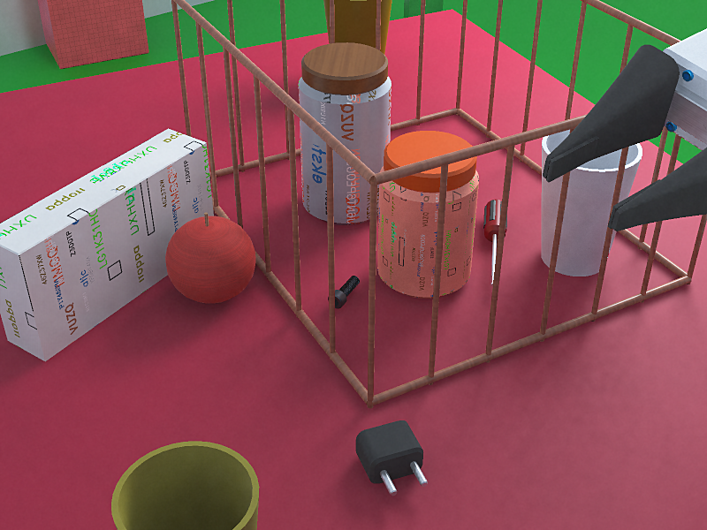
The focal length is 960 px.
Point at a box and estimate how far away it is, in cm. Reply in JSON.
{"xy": [98, 241], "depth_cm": 65.6}
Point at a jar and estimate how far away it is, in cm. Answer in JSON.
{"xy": [353, 117], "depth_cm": 72.4}
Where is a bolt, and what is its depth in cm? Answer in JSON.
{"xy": [345, 291], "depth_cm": 70.2}
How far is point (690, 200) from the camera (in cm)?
37.5
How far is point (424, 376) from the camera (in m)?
0.632
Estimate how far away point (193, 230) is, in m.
0.678
